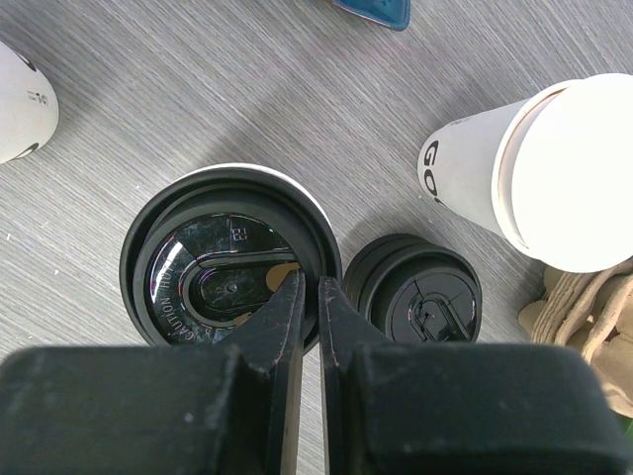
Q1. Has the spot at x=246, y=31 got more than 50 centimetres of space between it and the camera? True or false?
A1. false

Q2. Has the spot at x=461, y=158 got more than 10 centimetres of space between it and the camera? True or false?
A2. true

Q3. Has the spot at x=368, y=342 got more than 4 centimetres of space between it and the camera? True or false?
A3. true

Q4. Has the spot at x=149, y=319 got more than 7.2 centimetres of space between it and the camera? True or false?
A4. true

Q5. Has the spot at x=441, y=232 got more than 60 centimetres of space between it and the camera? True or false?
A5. false

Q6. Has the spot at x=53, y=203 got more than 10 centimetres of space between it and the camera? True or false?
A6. true

